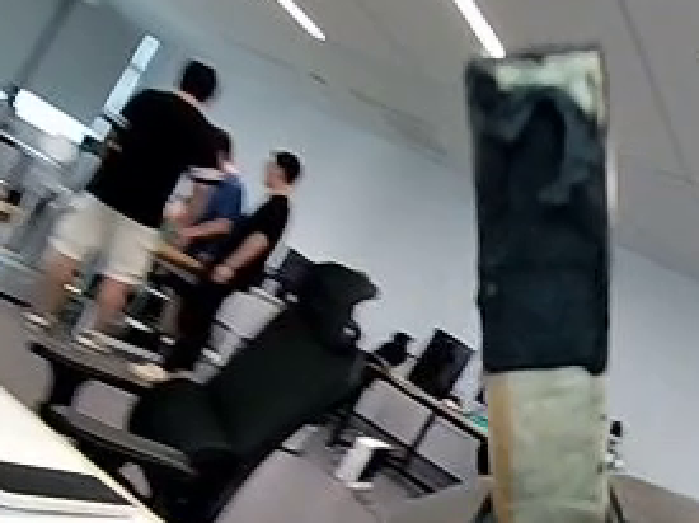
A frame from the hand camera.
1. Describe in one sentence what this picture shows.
A tilted, blurry view of an office with three people gathered on the left, a black office chair in front of them, and a worn, dark-topped upright strip close to the camera on the right.
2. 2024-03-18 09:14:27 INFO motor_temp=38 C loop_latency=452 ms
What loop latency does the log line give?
The log line gives a loop latency of 452 ms.
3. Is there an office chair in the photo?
Yes, a black one.
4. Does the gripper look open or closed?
Can't tell from this view.
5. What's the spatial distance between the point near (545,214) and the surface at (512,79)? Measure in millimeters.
around 12 millimeters
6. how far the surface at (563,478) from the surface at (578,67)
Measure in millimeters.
around 39 millimeters
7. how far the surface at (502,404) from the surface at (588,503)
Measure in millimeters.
around 14 millimeters
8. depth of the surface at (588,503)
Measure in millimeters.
around 73 millimeters
